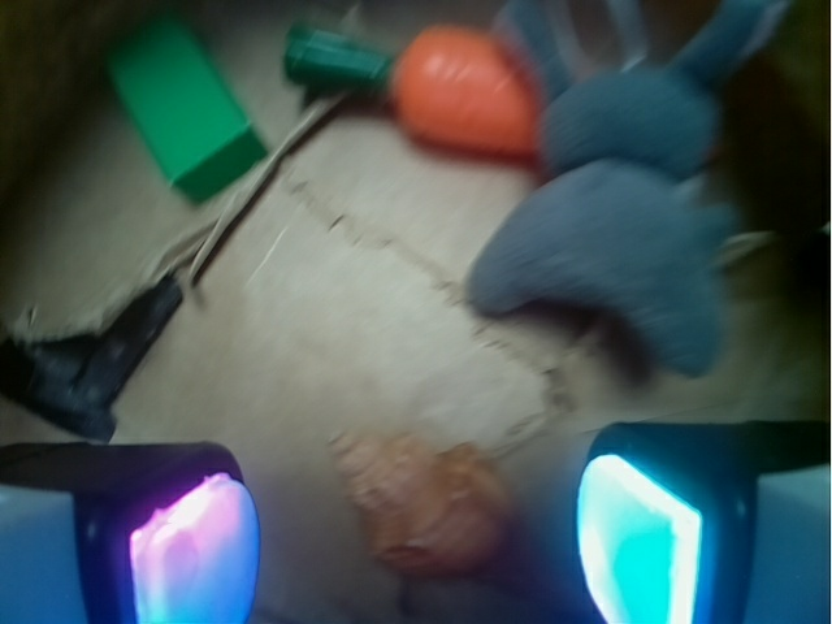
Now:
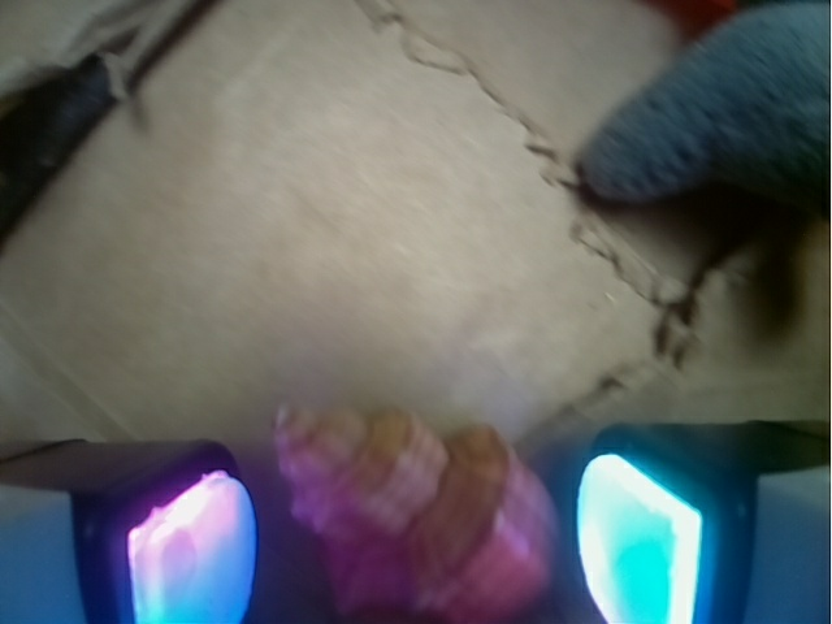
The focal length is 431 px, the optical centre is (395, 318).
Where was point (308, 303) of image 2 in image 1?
[311, 401]
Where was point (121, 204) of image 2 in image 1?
[195, 355]
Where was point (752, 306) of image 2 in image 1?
[615, 363]
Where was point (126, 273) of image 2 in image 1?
[202, 396]
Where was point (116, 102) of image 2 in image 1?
[185, 295]
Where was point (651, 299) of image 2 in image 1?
[536, 369]
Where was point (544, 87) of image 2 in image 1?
[441, 243]
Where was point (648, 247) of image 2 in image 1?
[527, 335]
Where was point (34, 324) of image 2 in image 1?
[149, 433]
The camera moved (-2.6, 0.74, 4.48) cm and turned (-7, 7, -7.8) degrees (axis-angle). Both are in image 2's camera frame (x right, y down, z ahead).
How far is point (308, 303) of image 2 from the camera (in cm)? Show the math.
Match in image 1: (311, 401)
Lens distortion: small
With the camera's turn undone = (311, 401) rotated by (7, -7, 7.8) degrees = (249, 333)
Disparity in x = 249 - 308 = -59 px
Pixels from centre = 249 - 395 = -146 px
Depth = (focal length * move right - pixels from centre * move ahead) / disparity = (431 * (-2.6) - (-146) * 4.48) / (-59) = (-1120.6 - (-654.08)) / (-59) = -466.52 / (-59) = 7.9 cm
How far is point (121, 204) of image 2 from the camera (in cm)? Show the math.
Match in image 1: (195, 355)
Lens distortion: too large to triangulate
Depth by eye: about 7.5 cm
